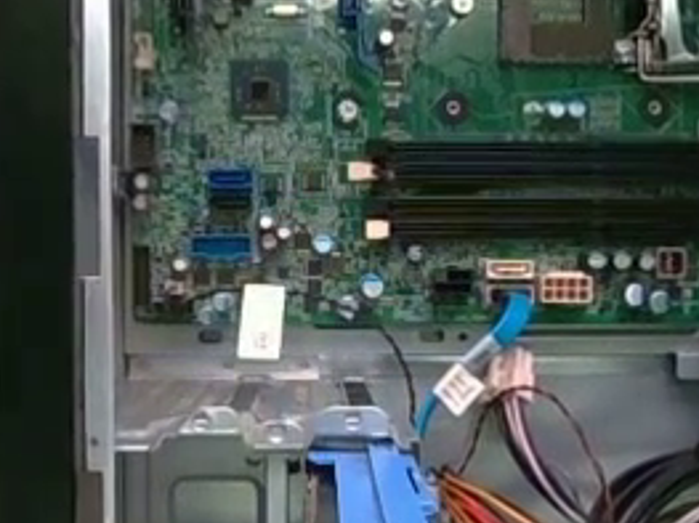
depth reading for the point at [477, 476] (inches) ... 15.7
depth reading for the point at [663, 165] (inches) ... 15.2
depth reading for the point at [469, 370] (inches) ... 13.5
depth reading for the point at [17, 67] (inches) ... 9.1
depth reading for the point at [224, 513] (inches) ... 15.8
depth reading for the point at [453, 516] (inches) ... 13.6
